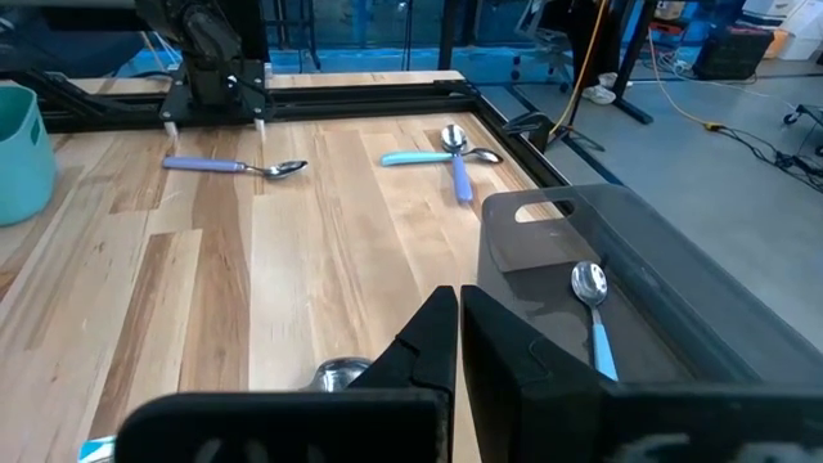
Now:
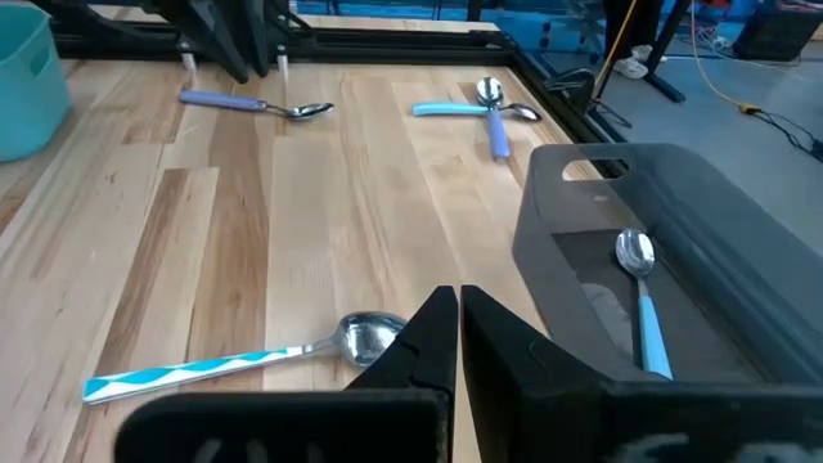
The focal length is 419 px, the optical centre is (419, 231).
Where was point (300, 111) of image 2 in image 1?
[276, 169]
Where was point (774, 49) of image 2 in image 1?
[730, 69]
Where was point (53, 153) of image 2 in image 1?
[44, 227]
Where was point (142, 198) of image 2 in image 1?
[129, 264]
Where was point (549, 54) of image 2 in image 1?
[521, 86]
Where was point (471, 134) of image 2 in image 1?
[437, 180]
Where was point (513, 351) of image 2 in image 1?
on the gripper
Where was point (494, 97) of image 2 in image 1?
[457, 143]
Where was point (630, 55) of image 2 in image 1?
[597, 83]
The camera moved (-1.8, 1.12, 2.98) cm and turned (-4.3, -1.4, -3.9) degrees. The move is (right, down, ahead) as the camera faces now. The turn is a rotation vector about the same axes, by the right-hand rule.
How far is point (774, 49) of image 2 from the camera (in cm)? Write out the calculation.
Match in image 1: (730, 69)
Lens distortion: small
Corrected for the turn = (730, 69) rotated by (4.3, 1.4, 3.9) degrees = (768, 51)
Disparity in x = 768 - 774 = -6 px, too small to triangulate
Depth ≈ 337.6 cm
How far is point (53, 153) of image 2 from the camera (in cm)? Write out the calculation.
Match in image 1: (44, 227)
Lens distortion: small
Corrected for the turn = (44, 227) rotated by (4.3, 1.4, 3.9) degrees = (62, 171)
Disparity in y = 171 - 153 = 18 px
Pixels from centre = 171 - 231 = -60 px
Depth = (focal length · move down - pixels from centre · move ahead) / disparity = (419 · 1.12 - (-60) · 2.98) / 18 = (469.28 - (-178.8)) / 18 = 648.08 / 18 = 36.0 cm
